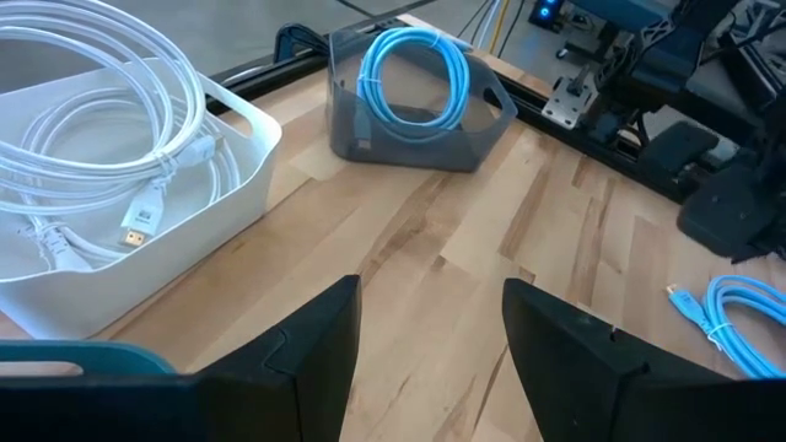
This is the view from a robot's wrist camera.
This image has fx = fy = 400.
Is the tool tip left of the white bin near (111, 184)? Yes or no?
no
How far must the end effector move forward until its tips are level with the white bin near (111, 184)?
roughly 0.160 meters
